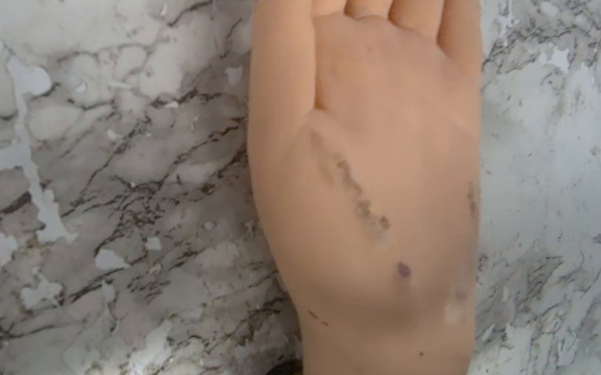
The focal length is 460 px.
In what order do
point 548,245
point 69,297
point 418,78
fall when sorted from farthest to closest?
1. point 548,245
2. point 418,78
3. point 69,297

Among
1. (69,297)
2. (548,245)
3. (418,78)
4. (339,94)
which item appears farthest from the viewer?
(548,245)

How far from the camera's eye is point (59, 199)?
4.23 inches

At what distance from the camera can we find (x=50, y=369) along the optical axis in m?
0.107

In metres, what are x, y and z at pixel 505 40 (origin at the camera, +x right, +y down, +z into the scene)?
(0.092, -0.066, 0.260)

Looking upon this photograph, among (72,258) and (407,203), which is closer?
(72,258)

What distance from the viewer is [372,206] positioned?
125 mm

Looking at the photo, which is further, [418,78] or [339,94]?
[418,78]

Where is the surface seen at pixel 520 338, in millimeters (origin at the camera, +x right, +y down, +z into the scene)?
(110, 75, 285)

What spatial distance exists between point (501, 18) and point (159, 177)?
0.196 metres

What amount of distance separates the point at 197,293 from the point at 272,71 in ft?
0.216

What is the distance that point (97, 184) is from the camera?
0.376 feet

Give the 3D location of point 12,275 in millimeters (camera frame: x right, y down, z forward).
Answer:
(-70, 21, 100)

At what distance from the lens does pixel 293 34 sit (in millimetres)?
118

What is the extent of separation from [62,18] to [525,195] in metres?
0.247

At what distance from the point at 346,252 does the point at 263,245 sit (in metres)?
0.041

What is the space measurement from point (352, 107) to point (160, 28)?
0.186ft

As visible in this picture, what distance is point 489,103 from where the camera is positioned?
252 mm

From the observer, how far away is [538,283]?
0.296m

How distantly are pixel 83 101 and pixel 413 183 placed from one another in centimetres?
9.1

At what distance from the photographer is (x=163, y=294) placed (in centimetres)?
13.1

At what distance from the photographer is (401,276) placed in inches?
5.12

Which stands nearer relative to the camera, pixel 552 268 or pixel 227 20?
pixel 227 20
